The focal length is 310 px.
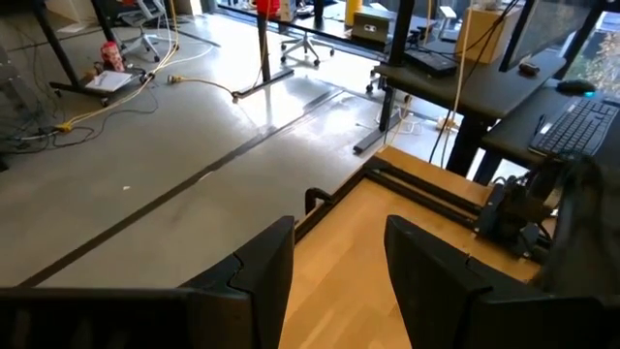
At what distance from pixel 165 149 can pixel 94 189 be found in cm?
54.2

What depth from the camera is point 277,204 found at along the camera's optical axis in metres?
1.982

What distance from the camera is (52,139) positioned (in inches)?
97.04

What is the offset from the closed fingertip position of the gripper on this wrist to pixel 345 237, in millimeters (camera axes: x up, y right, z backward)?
(-120, 65, -617)

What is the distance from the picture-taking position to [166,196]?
6.615 ft

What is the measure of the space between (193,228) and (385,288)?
1.460 m

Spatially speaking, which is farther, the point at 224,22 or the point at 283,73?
the point at 224,22

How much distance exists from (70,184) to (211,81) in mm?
1689

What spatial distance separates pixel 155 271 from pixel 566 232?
174.1cm

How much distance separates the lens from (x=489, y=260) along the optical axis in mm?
684

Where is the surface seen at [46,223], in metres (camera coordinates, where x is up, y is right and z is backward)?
(-0.270, -1.576, -1.830)

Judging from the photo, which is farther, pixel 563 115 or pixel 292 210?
pixel 292 210

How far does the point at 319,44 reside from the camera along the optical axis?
398.4cm

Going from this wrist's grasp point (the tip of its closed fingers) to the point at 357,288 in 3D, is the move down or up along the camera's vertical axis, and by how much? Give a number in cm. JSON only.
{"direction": "down", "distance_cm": 20.4}

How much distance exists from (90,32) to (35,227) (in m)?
3.400

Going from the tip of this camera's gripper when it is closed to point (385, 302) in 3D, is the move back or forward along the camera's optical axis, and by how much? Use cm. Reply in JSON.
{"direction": "forward", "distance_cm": 50.0}

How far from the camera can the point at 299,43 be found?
12.670 feet

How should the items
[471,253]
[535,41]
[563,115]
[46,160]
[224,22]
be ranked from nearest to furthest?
[471,253]
[535,41]
[563,115]
[46,160]
[224,22]

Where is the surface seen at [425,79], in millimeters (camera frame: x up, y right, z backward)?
(326, 373, -1033)

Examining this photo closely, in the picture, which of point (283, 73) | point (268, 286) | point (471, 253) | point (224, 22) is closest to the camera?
point (268, 286)

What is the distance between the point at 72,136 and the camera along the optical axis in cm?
250.4

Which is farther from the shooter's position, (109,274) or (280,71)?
(280,71)

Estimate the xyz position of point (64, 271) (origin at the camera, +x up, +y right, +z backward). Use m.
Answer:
(-0.485, -1.281, -1.597)

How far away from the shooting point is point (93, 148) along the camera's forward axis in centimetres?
237.6

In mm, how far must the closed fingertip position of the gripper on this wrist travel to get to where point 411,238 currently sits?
29

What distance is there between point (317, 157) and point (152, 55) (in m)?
2.599

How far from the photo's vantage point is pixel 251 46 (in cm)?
407.6
